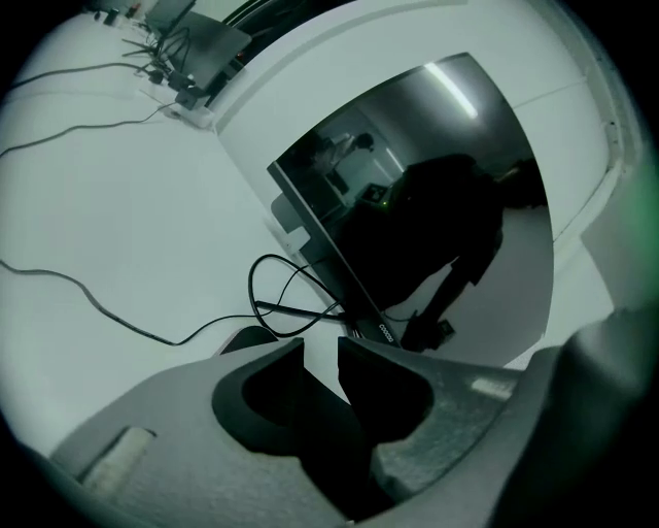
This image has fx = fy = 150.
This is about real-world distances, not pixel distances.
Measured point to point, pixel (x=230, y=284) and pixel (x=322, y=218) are 14.8 centimeters apart.
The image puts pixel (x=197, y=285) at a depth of 14.3 centimeters.
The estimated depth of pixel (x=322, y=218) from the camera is 20.0 centimeters.
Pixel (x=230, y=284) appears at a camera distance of 18.1 centimeters.
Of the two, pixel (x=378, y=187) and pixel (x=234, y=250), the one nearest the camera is pixel (x=378, y=187).
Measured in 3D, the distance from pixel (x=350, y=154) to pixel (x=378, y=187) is 5.3 centimeters.
